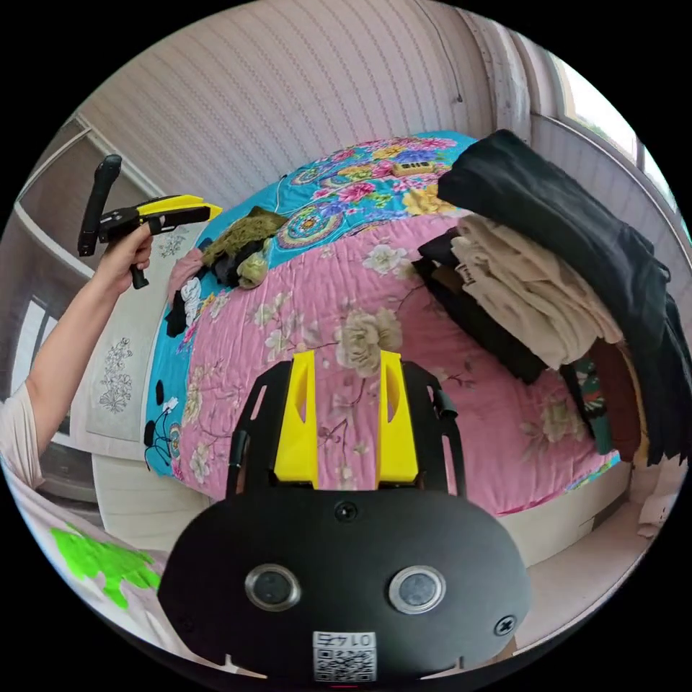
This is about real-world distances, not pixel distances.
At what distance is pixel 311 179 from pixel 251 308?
962 millimetres

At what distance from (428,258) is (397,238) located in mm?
187

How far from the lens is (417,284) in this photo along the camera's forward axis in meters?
0.50

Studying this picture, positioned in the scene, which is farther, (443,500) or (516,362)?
(516,362)

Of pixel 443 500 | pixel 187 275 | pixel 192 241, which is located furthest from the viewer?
pixel 192 241

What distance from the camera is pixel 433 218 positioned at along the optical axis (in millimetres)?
564

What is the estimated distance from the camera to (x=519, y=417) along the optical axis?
313 millimetres

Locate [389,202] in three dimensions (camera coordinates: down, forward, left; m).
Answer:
(-0.590, 0.661, -0.183)

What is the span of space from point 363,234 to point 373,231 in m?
0.04

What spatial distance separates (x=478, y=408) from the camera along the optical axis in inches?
13.94

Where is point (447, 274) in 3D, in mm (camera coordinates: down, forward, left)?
(-177, 408, -240)

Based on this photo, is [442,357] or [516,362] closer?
[516,362]

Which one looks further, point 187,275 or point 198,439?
point 187,275

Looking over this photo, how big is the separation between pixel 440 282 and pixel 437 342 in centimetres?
14.5

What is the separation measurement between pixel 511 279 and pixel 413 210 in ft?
1.84

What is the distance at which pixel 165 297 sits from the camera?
3.406 ft

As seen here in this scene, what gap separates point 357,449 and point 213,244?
1.27m

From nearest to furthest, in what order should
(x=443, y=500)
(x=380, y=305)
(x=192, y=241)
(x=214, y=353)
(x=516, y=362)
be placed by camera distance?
(x=443, y=500) → (x=516, y=362) → (x=380, y=305) → (x=214, y=353) → (x=192, y=241)

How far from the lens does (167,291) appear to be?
1.05 meters

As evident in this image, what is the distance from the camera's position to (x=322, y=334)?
57.0 cm

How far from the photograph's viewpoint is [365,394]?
459 mm

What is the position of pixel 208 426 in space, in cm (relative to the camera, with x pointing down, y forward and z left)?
(26.3, 59.3, 47.6)

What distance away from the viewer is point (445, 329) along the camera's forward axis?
0.44m
